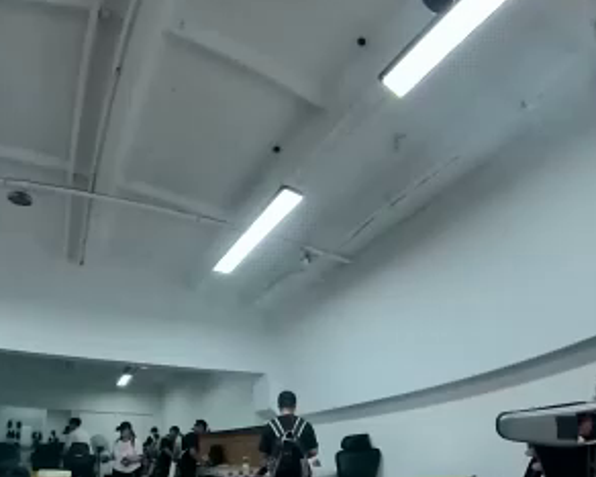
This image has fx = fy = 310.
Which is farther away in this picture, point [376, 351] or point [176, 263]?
point [176, 263]
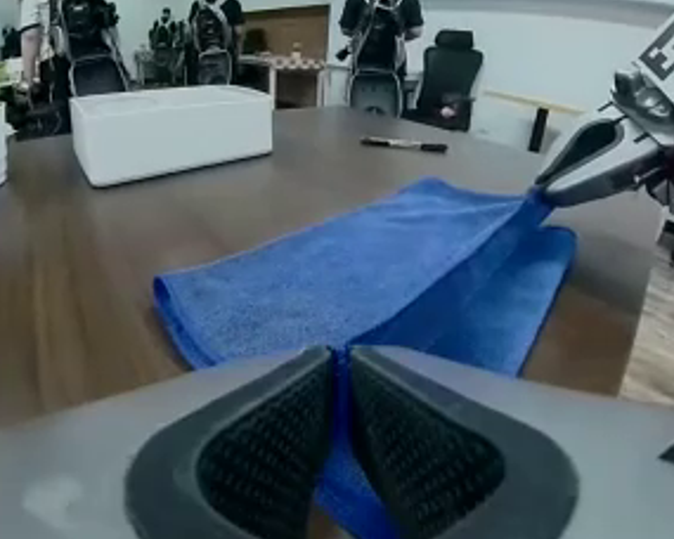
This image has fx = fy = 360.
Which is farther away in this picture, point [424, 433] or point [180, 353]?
point [180, 353]
